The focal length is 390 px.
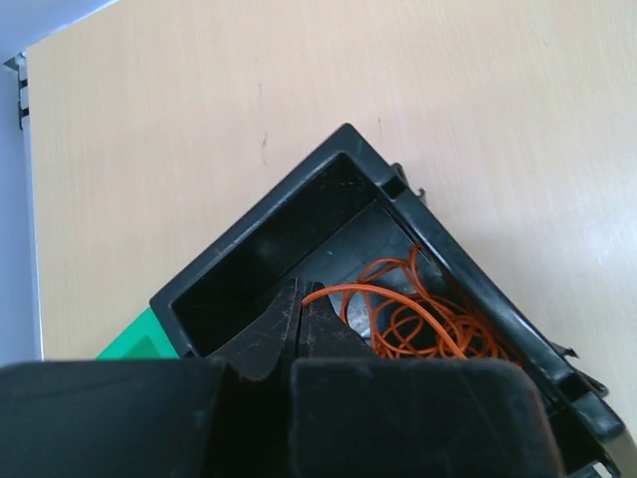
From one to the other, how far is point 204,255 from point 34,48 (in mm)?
323

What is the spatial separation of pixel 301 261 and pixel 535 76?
0.163 m

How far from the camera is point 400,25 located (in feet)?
0.761

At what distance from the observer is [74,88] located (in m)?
0.322

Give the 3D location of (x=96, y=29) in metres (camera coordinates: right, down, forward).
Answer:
(-0.187, -0.179, 0.320)

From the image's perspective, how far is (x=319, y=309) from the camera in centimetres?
10.9

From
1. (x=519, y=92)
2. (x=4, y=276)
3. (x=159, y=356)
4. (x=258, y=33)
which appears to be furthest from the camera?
(x=4, y=276)

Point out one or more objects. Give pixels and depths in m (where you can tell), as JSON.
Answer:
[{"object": "black bin", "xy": [264, 248], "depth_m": 0.186}, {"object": "orange cable", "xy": [422, 324]}]

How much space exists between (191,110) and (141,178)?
0.207ft

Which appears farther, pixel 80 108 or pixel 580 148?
pixel 80 108

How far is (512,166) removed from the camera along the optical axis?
0.673 feet

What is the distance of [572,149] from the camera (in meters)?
0.196

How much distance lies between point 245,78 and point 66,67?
0.180 meters

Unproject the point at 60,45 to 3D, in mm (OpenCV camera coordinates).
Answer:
(-225, -172, 333)

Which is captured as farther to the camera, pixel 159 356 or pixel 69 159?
pixel 69 159

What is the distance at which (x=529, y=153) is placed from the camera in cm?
20.3

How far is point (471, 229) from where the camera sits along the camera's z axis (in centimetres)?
20.9

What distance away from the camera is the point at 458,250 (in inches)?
5.45
